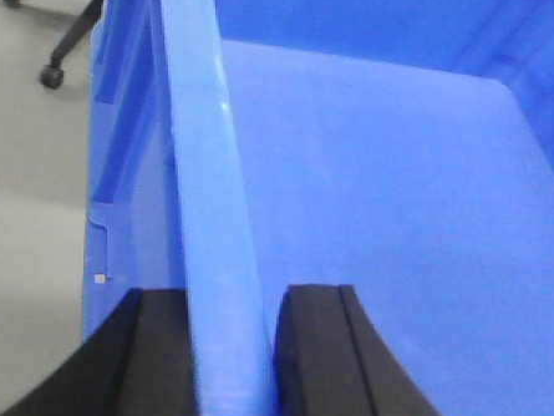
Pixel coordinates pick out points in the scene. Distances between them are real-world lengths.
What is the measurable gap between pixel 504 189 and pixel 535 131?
6.0 cm

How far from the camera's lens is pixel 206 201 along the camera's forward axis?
0.104 metres

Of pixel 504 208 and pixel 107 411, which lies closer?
pixel 107 411

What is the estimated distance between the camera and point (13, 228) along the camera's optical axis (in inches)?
45.01

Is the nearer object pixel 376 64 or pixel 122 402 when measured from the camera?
pixel 122 402

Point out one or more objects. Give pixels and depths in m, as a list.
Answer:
- blue bin (380, 199): 0.365 m

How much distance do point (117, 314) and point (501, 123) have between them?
1.243ft

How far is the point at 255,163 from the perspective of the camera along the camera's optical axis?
34.4 centimetres

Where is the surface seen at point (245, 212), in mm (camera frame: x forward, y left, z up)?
(111, 6, -1)

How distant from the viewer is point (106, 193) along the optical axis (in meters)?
0.313

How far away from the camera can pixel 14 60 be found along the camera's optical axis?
1682 mm

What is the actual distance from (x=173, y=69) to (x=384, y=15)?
291 mm

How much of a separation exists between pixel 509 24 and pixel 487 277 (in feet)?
0.538

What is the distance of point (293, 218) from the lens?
1.101 ft

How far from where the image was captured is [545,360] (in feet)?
1.149

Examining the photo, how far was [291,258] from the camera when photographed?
32.2cm

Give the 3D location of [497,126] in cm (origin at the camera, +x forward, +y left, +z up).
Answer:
(42.4, -14.7, 5.5)

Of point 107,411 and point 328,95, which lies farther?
point 328,95
